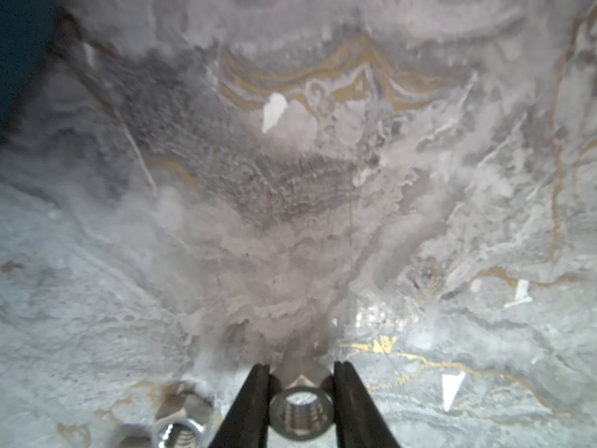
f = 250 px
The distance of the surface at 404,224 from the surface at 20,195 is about 138 mm.
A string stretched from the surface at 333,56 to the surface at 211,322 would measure 101 mm.
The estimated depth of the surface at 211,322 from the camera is 100 mm.
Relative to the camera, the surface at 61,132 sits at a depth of 86 mm.
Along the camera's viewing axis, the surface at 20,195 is 89 mm out.
